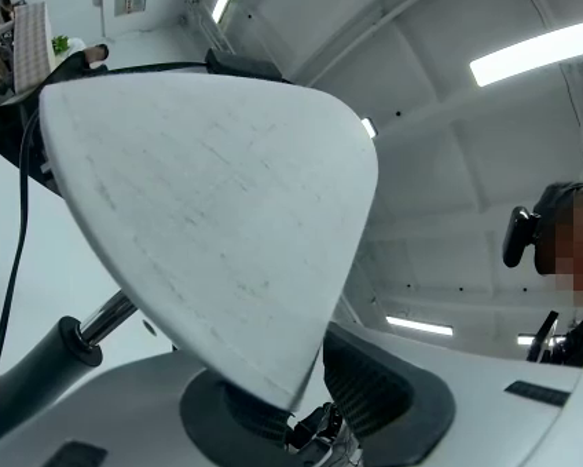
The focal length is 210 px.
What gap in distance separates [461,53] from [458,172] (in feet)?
4.591

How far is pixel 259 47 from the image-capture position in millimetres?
2620

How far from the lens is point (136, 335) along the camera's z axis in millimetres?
470

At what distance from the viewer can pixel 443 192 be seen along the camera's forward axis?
233.0cm

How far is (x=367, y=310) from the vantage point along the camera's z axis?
4074mm

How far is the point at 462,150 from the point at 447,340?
3.837 meters

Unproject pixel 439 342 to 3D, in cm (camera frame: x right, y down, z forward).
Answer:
(314.3, 243.9, 361.3)

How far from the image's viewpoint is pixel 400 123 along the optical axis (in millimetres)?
2191

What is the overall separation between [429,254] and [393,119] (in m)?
2.218

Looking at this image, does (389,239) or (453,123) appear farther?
(389,239)

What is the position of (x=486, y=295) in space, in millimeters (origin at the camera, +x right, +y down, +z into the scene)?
(3149, 1086, 2520)

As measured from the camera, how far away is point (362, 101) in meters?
2.345

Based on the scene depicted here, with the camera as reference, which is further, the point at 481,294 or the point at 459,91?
the point at 481,294

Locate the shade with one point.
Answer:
(213, 210)

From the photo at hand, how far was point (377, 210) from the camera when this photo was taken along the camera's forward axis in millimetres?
3316

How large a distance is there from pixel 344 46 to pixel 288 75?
2.990 feet

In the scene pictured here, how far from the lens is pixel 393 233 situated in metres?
3.315

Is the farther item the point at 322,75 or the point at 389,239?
the point at 389,239
